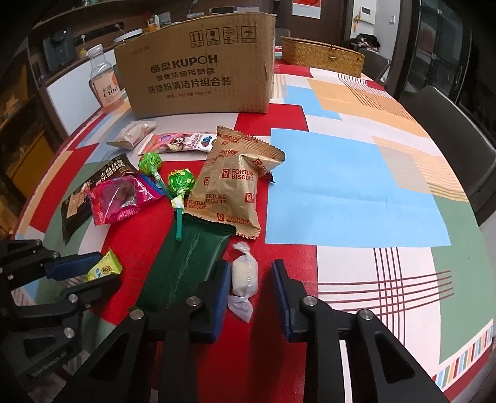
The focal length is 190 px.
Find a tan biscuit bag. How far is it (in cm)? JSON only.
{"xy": [223, 195], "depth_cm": 13.6}
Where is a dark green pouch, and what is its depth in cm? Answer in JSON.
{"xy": [183, 263], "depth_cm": 12.2}
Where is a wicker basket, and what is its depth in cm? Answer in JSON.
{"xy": [300, 52], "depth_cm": 39.4}
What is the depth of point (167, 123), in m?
0.25
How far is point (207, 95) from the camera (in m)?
0.23
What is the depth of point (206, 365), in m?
0.09
